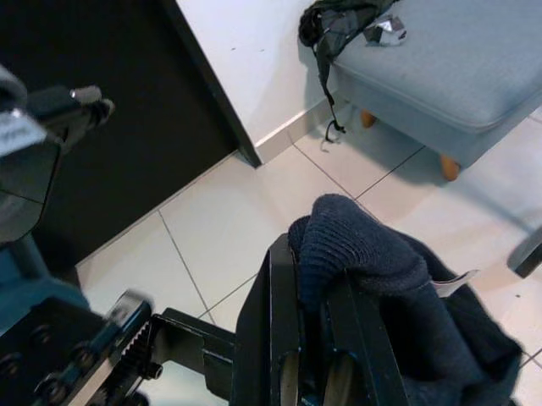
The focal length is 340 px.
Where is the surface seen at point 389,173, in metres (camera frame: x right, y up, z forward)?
(0.378, 0.074, 1.072)

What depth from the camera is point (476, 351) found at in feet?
0.371

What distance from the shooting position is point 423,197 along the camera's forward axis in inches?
39.03

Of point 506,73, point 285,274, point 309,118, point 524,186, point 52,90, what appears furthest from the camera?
point 309,118

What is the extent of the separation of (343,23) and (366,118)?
35.5cm

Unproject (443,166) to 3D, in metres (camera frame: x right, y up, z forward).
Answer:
(0.487, 0.088, 0.955)

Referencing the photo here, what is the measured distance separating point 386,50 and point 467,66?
19.4 centimetres

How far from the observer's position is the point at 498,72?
693mm

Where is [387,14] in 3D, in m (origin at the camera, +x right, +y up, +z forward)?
(0.315, 0.486, 0.909)

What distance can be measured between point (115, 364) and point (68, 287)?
3.5 cm

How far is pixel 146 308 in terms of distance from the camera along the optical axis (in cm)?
14.5

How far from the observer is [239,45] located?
3.179ft

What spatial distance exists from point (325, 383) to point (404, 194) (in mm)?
1026

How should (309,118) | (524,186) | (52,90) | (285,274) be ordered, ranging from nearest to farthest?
(285,274) → (52,90) → (524,186) → (309,118)

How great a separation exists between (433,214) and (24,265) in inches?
39.31

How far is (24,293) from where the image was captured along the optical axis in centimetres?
12.0

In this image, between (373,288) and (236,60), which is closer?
(373,288)

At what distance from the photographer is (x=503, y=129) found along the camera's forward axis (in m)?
0.783

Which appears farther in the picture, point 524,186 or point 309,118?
point 309,118

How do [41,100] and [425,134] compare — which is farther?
[425,134]

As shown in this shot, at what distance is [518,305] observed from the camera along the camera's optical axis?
0.781 meters

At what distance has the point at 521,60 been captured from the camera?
0.692 meters
